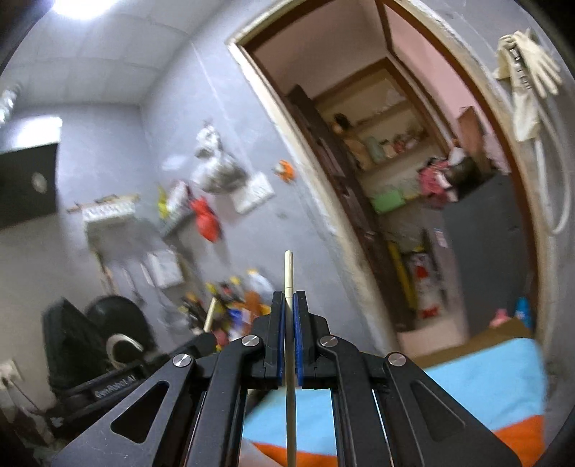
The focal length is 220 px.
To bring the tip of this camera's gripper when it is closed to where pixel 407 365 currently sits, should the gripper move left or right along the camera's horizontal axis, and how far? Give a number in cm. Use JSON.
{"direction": "right", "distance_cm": 4.4}

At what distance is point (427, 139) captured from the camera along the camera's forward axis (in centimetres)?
145.0

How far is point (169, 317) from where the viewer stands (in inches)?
34.42

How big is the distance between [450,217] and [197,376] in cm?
104.4

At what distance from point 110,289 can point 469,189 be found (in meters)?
1.66

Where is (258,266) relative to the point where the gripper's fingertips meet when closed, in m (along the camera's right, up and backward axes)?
(-0.106, -0.065, -0.735)

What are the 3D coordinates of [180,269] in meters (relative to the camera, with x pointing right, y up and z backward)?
(-0.515, -0.145, -0.990)

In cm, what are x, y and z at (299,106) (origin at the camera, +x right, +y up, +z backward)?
(10.6, 98.2, -140.3)

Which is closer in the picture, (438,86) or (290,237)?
(290,237)

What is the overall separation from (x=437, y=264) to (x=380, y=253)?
1.587 ft

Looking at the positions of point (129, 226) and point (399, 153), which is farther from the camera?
point (399, 153)

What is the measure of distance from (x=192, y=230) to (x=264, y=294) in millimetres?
510

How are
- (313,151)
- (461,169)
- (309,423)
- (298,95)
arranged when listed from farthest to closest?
1. (298,95)
2. (461,169)
3. (313,151)
4. (309,423)

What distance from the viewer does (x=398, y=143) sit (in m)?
1.59

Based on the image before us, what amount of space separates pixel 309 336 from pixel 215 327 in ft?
2.75

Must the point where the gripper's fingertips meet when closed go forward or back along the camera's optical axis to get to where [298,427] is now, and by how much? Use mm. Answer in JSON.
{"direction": "forward", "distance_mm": 144}

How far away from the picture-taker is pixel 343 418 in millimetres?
47

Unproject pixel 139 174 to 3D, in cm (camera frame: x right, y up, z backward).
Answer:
(-80.7, 36.8, -99.3)

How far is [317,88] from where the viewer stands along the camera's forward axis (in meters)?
1.69

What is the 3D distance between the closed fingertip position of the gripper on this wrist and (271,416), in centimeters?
35.9

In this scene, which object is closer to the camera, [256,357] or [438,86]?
[256,357]

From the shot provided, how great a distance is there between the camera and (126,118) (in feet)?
3.20

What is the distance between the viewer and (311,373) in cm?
6.9

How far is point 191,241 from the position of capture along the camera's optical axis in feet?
3.43

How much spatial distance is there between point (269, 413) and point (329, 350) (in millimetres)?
393

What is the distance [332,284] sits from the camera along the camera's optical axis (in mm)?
737

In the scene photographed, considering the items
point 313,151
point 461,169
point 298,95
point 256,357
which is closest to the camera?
point 256,357
